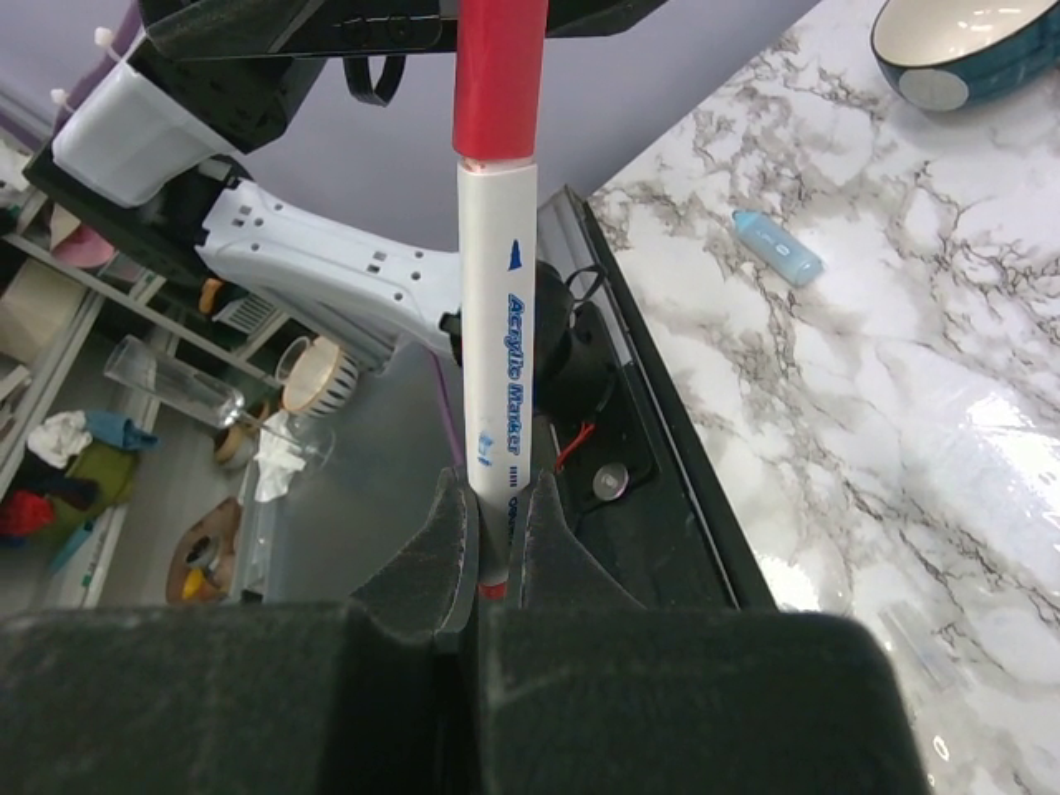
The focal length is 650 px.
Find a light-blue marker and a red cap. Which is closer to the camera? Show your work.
Light-blue marker: pixel (779, 249), depth: about 46.0 cm
Red cap: pixel (502, 32), depth: about 8.6 cm
Compare the depths: 8.6 < 46.0
Closer: red cap
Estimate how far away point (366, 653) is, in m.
0.041
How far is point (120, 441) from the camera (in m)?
1.904
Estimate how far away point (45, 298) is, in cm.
215.9
